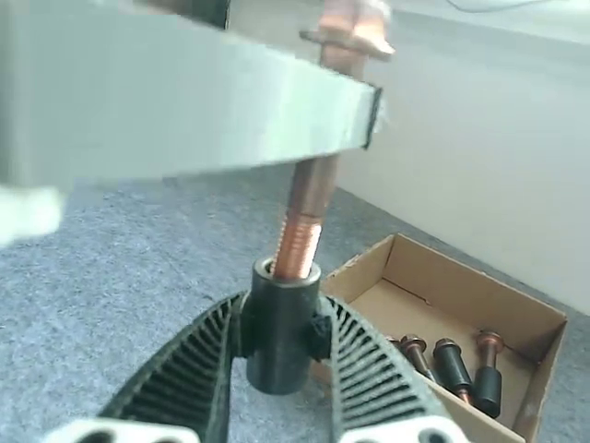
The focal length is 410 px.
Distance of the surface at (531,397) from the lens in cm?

The z-distance from the camera to the surface at (531,397) is 28.0 cm.

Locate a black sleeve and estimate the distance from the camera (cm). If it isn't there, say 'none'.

(279,325), 10.7 cm

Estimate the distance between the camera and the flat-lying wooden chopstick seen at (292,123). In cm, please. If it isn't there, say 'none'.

none

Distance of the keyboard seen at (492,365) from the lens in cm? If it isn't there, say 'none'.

none

